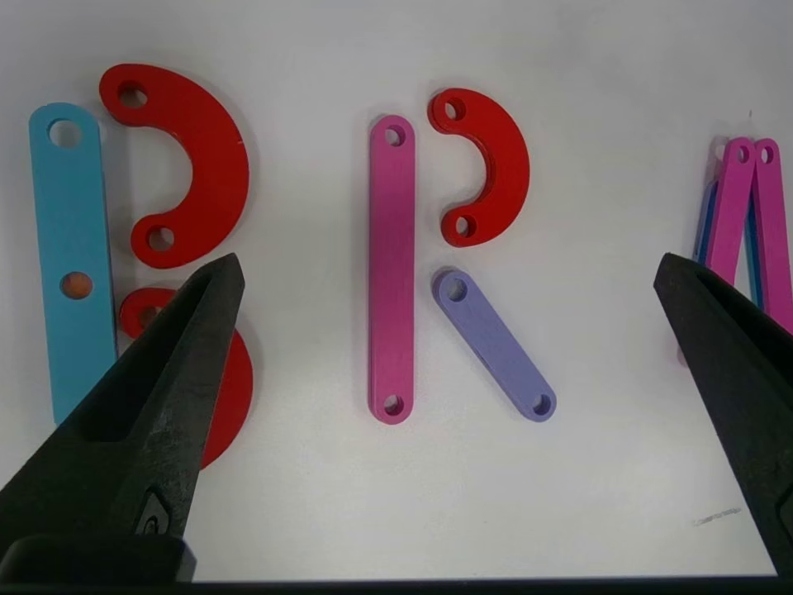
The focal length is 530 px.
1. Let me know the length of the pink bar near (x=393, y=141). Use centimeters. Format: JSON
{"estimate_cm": 13.0}
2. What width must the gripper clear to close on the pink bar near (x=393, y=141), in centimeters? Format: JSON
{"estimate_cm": 1.9}
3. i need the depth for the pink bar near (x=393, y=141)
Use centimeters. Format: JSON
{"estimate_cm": 22.8}
